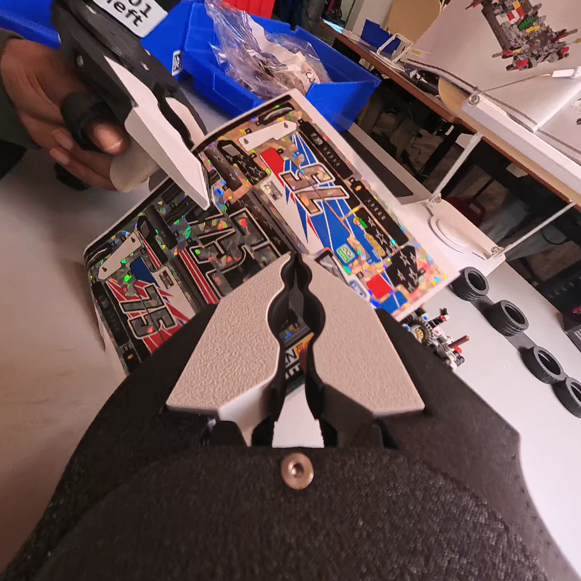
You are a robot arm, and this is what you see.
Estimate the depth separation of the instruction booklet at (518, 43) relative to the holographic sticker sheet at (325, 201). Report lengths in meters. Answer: 0.139 m
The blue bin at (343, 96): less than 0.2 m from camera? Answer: nope
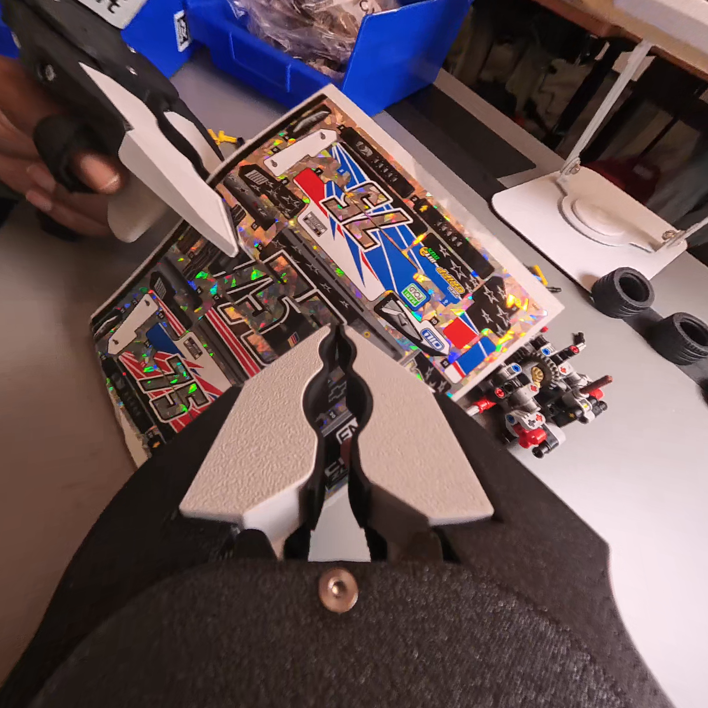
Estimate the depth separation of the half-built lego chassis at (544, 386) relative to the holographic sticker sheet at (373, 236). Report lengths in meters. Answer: 0.078 m
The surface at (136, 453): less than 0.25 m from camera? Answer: yep
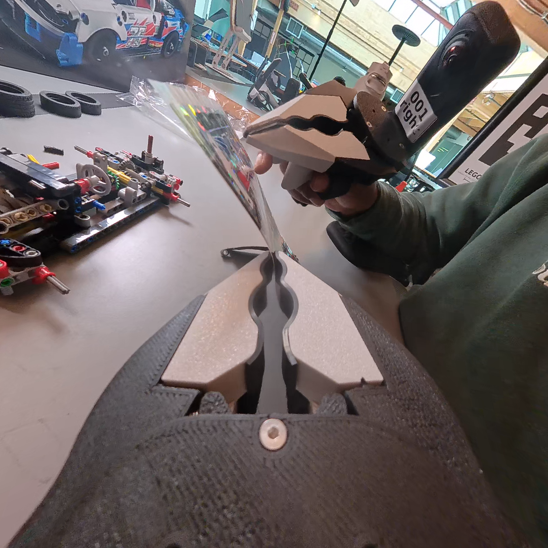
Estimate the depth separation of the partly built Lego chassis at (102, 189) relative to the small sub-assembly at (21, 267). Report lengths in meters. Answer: 0.051 m
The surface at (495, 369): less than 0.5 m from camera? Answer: yep
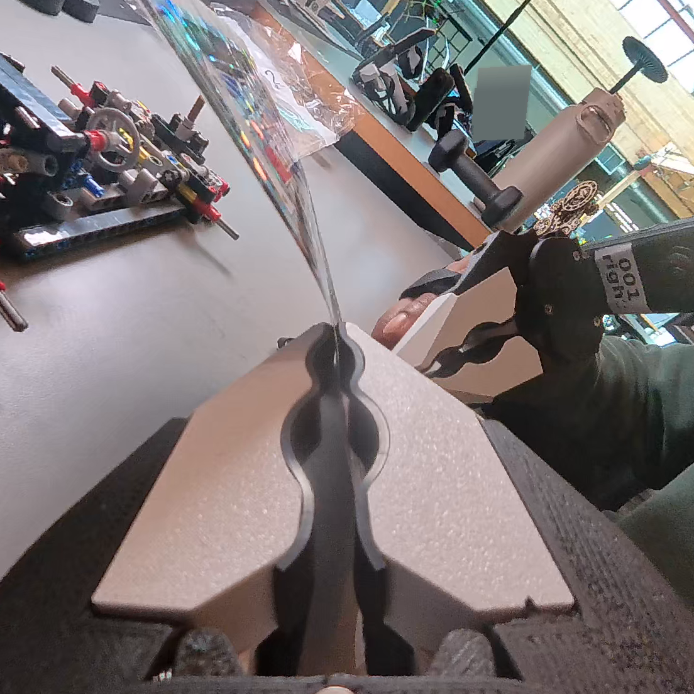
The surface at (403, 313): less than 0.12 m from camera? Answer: nope
